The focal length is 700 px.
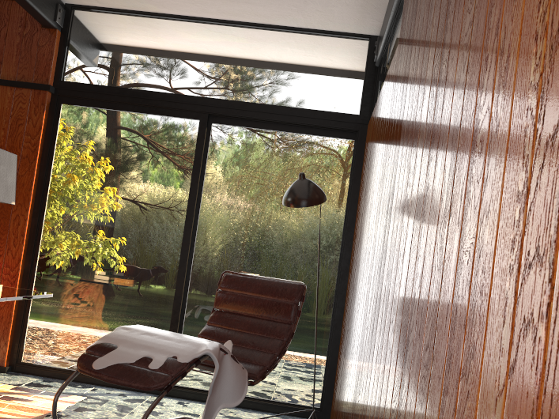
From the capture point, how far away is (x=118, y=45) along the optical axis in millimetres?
4857

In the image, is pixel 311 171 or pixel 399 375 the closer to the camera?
pixel 399 375

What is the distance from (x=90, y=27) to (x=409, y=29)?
9.78ft

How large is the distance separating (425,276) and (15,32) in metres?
4.20

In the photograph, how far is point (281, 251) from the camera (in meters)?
4.72

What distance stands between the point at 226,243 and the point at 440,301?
3.53 meters

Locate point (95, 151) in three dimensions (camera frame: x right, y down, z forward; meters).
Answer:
(-1.27, -0.40, 4.80)

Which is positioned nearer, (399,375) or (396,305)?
(399,375)

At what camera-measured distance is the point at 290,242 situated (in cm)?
472

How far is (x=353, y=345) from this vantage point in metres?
3.29

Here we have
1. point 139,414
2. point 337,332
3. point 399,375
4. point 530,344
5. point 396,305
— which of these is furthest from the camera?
point 337,332

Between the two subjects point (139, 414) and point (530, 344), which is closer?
point (530, 344)

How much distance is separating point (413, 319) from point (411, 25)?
1346 millimetres

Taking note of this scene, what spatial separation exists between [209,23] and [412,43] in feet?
8.81

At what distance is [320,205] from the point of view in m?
4.28

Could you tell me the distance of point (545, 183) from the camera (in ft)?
2.49

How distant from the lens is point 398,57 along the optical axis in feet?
9.69

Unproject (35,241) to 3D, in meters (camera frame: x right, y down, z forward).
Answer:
(-1.67, 0.22, 4.75)

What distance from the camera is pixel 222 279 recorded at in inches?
168

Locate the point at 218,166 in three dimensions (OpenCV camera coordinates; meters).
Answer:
(-0.42, -0.29, 4.79)

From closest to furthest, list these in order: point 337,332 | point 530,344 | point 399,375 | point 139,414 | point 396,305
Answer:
point 530,344 → point 399,375 → point 396,305 → point 139,414 → point 337,332

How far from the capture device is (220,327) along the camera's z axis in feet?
13.5

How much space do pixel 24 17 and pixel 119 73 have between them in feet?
2.52
